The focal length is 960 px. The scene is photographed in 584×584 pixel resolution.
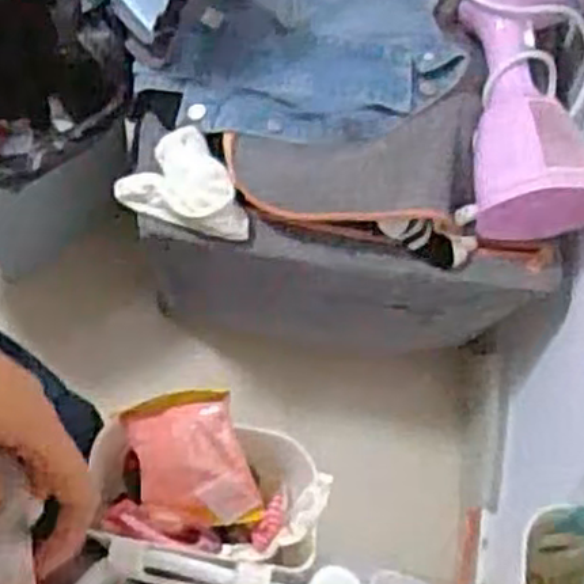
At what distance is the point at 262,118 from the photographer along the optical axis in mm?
925

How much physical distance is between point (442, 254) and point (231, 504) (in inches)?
20.24

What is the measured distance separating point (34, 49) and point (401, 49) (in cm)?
41.4

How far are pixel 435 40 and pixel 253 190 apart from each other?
22.6 centimetres

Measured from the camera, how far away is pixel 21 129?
1.153 m

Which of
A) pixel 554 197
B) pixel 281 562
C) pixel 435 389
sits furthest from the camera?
pixel 435 389

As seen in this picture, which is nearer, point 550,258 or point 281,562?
point 281,562

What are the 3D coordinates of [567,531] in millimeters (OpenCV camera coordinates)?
(124, 108, 471)

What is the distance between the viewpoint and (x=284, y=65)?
2.991 feet

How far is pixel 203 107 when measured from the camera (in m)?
0.940

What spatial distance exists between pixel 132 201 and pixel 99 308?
0.957 feet

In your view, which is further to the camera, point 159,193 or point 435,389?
point 435,389

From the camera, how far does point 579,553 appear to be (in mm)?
471

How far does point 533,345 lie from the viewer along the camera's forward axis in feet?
3.576

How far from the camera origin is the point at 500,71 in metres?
0.930

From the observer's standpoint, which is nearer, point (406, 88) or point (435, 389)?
point (406, 88)

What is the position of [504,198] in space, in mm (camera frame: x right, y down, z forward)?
(185, -83, 866)

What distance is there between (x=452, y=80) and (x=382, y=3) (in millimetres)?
100

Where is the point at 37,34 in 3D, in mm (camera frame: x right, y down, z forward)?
(-281, -284, 1021)

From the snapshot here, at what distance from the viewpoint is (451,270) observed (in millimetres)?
931

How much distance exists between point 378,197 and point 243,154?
0.440ft

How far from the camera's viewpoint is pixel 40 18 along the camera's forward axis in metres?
0.997

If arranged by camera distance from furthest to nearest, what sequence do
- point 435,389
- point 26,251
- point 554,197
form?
1. point 435,389
2. point 26,251
3. point 554,197
